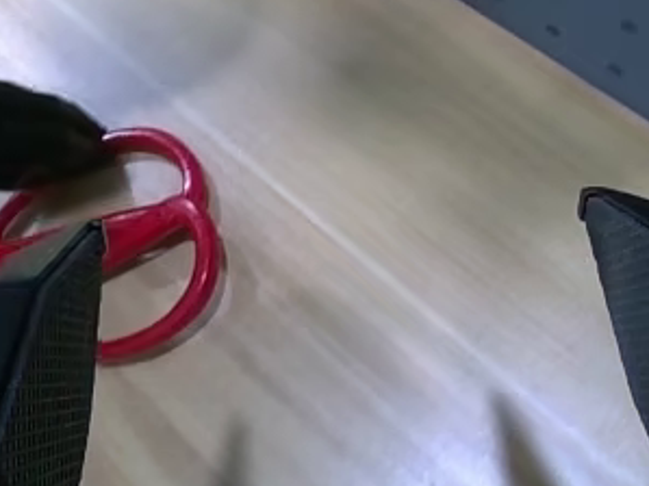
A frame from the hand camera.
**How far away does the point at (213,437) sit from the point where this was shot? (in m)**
Somewhere near 0.275 metres.

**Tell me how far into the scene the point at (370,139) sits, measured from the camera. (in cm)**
Around 30.2 centimetres.

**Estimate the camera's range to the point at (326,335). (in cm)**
The point at (326,335) sits about 28.1 centimetres away.

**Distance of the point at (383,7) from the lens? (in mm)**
That's 319 millimetres.

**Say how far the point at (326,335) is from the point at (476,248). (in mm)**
The distance is about 57 millimetres.

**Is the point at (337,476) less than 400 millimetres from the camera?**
yes

